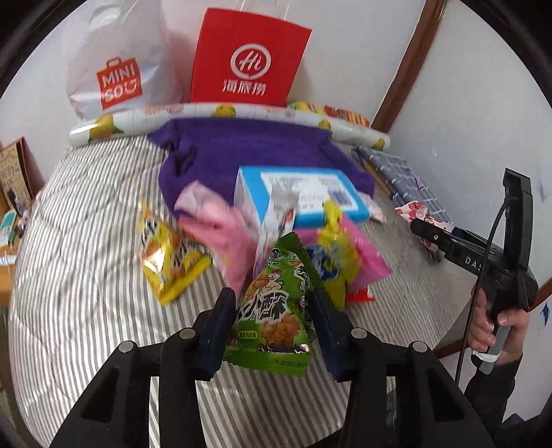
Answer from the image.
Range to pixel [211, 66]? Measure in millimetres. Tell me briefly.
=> The z-distance from the camera to pixel [211, 66] is 309 mm.
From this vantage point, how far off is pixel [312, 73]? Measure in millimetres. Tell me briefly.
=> Looking through the camera, pixel [312, 73] is about 482 mm away.
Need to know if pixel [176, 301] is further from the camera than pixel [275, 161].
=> no
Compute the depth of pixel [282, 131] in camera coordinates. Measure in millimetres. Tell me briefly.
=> Pixel [282, 131] has a depth from the camera of 416 mm.
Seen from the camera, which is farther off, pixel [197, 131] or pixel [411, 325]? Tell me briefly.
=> Between pixel [197, 131] and pixel [411, 325], the greater distance from the camera belongs to pixel [197, 131].
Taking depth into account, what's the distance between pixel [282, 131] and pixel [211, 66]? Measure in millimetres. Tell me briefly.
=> Measured point to point, pixel [282, 131] and pixel [211, 66] are 215 mm apart.
